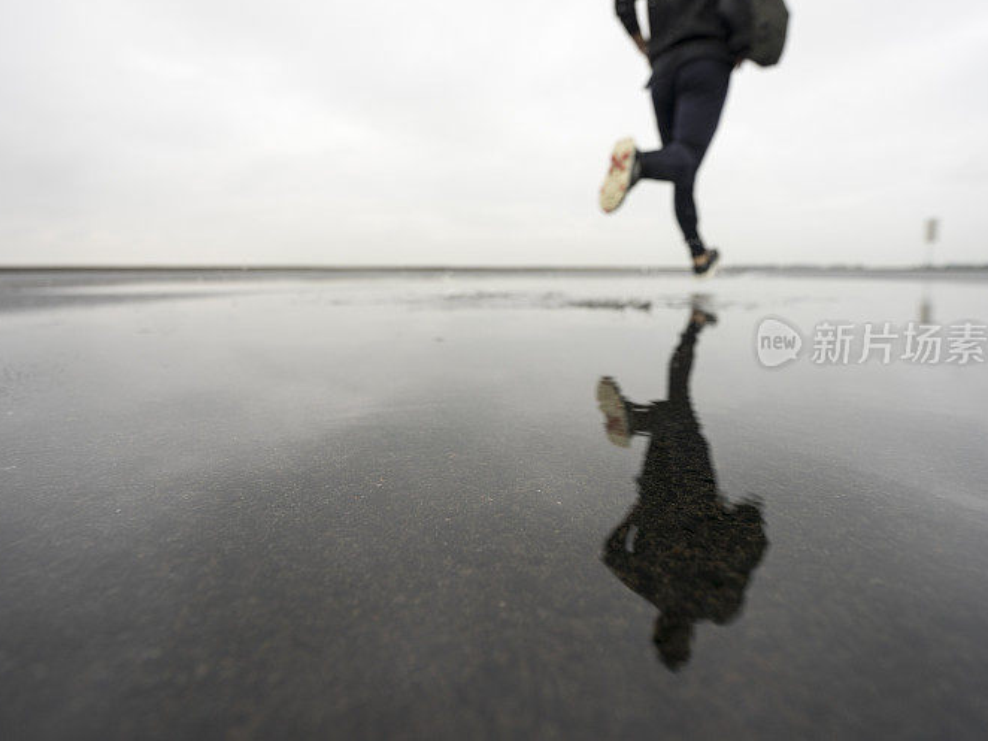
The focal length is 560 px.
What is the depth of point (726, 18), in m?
2.178
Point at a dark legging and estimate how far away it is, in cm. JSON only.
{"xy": [685, 133], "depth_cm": 230.4}
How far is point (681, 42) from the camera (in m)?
2.304
